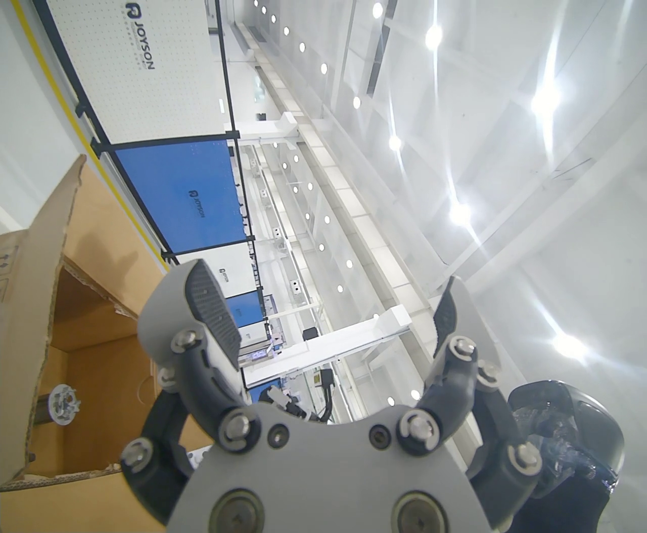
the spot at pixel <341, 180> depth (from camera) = 6.92 m.
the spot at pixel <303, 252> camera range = 7.87 m.
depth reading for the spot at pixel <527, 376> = 3.96 m.
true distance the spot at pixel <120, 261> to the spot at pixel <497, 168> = 4.88 m.
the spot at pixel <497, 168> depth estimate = 3.82 m.
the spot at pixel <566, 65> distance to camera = 2.64 m.
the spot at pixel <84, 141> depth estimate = 1.71 m.
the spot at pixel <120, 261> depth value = 0.36 m.
